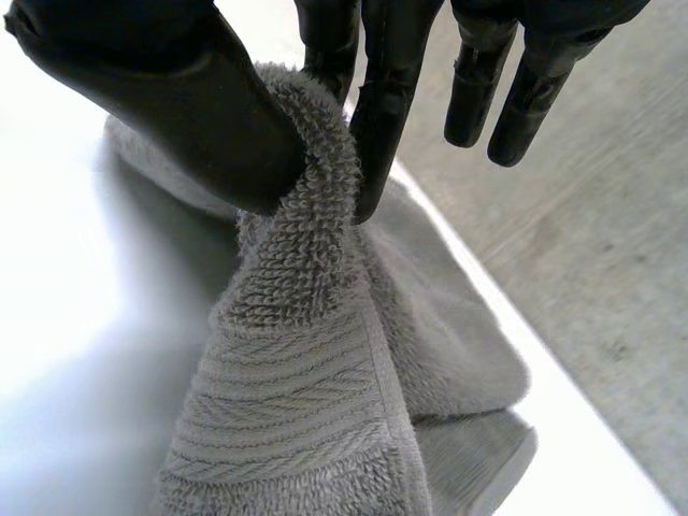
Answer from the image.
Q: Give me the range from the camera to pixel (619,119). Reply in plain English.
A: That's 0.574 m.
Q: Please verify whether the lens is less than 0.3 m from pixel (653,470).
A: Nope
Q: Give me the direct distance from pixel (653,470) to pixel (619,119). Reply in plain English.
A: 0.454 m
Q: Is the camera more than 1 m away from pixel (645,57)?
A: Nope
